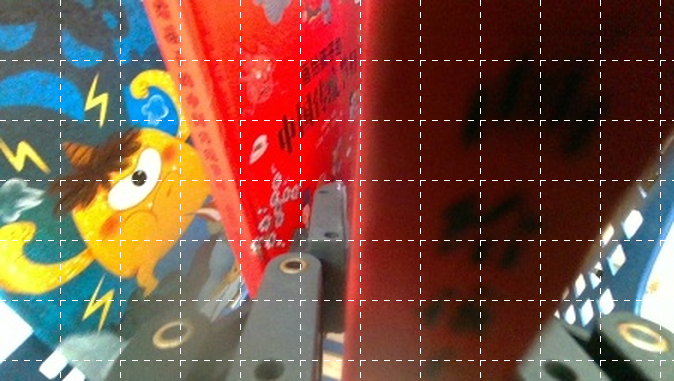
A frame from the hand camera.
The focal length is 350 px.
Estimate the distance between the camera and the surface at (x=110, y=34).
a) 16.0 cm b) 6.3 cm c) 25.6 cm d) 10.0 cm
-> a
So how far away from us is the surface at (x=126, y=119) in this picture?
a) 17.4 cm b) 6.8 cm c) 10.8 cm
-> a
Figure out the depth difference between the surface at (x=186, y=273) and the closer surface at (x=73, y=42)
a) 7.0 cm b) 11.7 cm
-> a
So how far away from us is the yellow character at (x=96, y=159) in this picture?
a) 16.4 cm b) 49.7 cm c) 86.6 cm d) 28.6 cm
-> a
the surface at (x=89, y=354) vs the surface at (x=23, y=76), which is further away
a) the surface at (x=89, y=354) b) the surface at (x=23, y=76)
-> a
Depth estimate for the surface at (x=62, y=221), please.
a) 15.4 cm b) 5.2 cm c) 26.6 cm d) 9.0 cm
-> a
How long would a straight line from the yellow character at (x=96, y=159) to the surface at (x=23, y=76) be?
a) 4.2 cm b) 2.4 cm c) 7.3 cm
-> a
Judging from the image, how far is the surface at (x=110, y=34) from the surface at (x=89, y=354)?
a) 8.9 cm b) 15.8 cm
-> b
